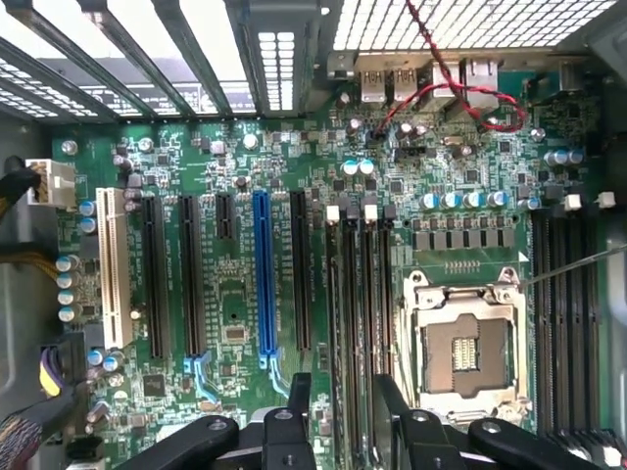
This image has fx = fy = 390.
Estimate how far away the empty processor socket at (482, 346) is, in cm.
24.2
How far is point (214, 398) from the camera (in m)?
0.207
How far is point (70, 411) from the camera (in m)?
0.163
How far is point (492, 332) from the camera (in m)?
0.228
